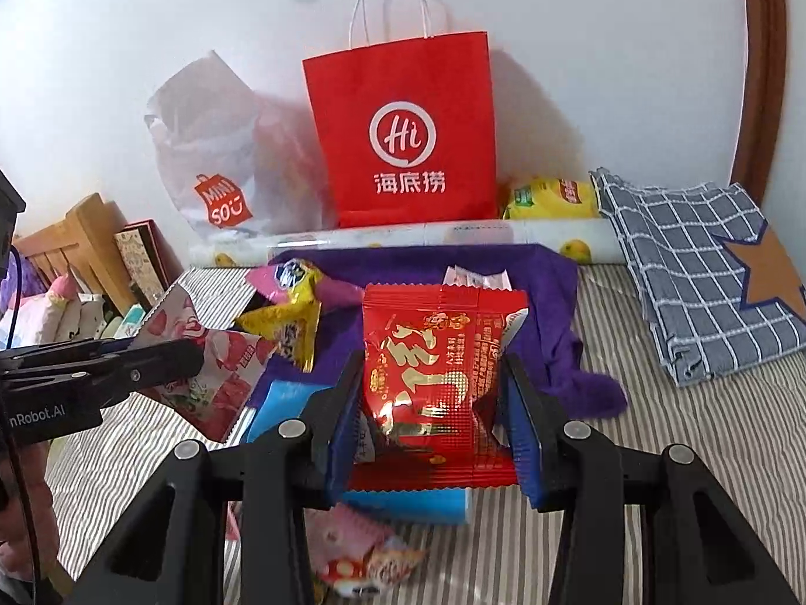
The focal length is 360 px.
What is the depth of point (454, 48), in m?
0.34
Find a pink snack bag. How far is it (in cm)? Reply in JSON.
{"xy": [211, 401], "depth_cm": 14.6}
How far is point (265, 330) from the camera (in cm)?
30.4
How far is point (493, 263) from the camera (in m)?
0.41
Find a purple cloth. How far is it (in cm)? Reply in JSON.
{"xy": [549, 351], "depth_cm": 28.7}
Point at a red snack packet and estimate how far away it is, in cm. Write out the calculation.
Position in the image: (432, 340)
Edges: (363, 385), (497, 393)
Span in the image = √((497 − 363)² + (393 − 385)²) = 134 px
Physical span ≈ 3.9 cm
Depth = focal length × physical span / span in the image = 360 × 3.9 / 134 = 10.5 cm
